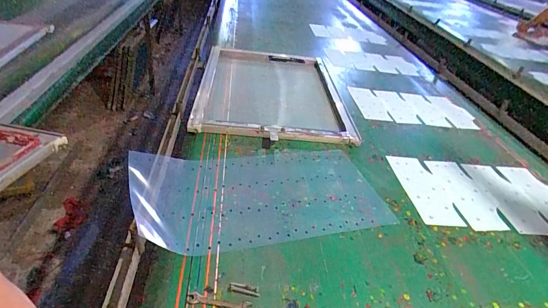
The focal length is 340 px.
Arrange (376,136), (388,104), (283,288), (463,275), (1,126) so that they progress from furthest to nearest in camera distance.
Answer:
(388,104) > (376,136) > (1,126) > (463,275) > (283,288)

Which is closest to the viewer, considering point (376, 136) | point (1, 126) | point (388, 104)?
point (1, 126)

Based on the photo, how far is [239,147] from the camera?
1.014 m

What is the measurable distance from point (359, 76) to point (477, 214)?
35.79 inches

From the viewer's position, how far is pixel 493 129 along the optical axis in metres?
1.278

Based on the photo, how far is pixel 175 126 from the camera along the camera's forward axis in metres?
1.055

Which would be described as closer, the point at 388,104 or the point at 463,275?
the point at 463,275

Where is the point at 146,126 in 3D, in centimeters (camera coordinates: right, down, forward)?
(-93.0, -19.9, 250.5)

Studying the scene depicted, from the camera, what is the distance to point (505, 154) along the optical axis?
115.4cm

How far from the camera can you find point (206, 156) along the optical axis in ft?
3.079

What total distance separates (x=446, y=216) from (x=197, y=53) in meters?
1.120

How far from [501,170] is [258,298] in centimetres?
87.2

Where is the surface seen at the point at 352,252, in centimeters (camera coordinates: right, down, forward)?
(17.0, 21.3, 74.3)

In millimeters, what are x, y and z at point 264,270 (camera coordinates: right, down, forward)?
(-18, 228, 672)

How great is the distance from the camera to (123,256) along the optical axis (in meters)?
0.658

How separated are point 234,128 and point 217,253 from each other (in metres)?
0.444

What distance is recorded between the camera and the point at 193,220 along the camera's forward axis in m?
0.751

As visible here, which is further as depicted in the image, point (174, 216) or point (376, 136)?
point (376, 136)

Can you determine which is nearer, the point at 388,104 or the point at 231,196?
the point at 231,196

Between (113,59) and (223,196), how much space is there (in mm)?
2057

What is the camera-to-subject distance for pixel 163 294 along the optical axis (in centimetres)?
60.1

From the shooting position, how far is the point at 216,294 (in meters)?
0.615

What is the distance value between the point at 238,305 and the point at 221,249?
12.9 cm
